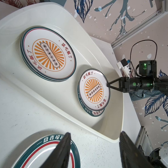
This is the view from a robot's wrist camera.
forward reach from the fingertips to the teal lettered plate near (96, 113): 24cm
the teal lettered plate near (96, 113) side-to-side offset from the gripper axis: 1cm right
